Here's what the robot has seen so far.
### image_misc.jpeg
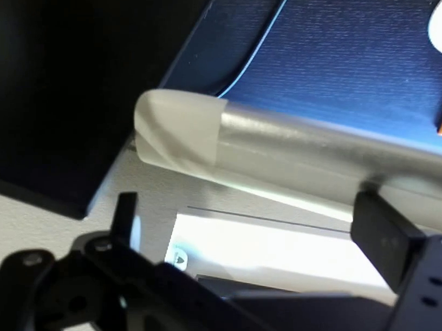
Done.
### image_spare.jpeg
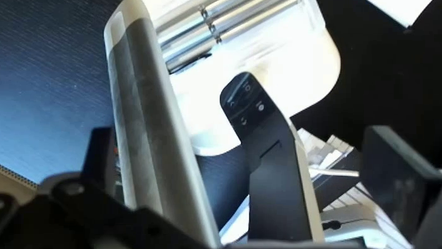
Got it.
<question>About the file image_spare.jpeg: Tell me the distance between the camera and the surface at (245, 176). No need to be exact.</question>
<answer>Around 502 millimeters</answer>
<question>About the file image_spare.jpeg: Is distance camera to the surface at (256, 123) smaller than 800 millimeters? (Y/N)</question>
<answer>Y</answer>
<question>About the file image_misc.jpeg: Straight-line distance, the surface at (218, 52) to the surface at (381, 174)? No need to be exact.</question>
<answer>Around 392 millimeters</answer>
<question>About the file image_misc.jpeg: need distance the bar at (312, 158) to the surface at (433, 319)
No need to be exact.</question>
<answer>Around 83 millimeters</answer>
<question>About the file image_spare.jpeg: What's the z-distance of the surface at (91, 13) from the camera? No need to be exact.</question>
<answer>Around 400 millimeters</answer>
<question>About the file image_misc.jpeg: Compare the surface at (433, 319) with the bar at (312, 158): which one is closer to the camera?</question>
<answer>The surface at (433, 319)</answer>
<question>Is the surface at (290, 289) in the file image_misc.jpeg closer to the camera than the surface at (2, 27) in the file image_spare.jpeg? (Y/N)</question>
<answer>N</answer>
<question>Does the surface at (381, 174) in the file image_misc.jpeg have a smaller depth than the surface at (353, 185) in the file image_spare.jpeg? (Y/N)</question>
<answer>Y</answer>
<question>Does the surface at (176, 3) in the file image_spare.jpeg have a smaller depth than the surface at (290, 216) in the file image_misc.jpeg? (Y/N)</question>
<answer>Y</answer>
